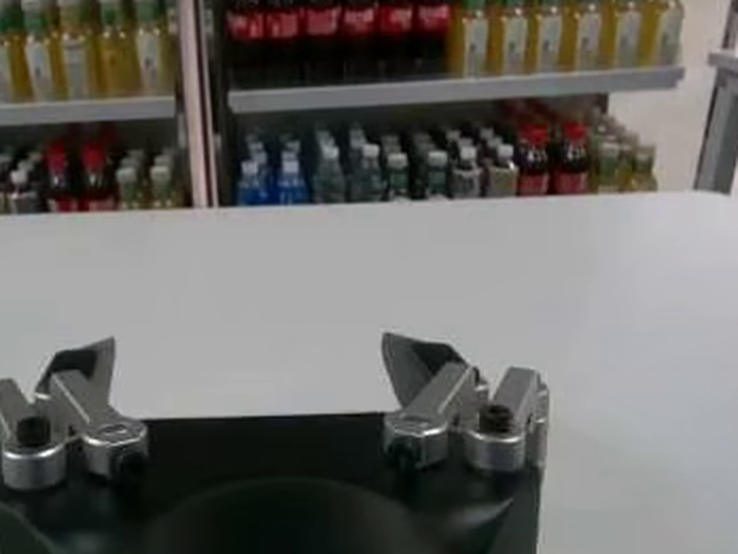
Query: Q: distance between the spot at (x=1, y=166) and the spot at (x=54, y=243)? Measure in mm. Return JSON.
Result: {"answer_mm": 1034}
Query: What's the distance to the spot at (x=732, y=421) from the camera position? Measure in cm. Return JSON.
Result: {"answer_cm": 34.6}
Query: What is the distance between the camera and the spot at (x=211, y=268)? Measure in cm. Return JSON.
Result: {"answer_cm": 47.2}
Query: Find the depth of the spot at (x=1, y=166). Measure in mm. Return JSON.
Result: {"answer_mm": 1360}
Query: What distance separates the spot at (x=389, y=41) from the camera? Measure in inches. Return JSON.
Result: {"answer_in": 52.6}
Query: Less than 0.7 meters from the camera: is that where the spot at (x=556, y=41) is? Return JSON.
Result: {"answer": false}
